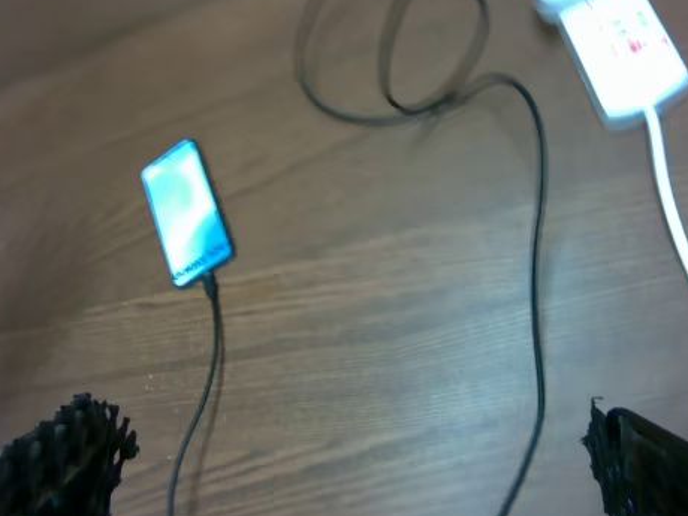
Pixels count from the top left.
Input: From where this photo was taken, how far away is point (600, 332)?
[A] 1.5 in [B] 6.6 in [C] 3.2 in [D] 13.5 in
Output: D
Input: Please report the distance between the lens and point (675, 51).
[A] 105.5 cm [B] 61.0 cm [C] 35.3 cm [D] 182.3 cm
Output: C
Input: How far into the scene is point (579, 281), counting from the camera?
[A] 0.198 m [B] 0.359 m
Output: B
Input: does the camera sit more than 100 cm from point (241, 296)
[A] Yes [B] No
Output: B
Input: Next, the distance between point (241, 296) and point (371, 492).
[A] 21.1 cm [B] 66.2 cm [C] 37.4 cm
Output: A
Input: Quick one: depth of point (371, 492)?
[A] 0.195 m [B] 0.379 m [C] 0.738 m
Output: B
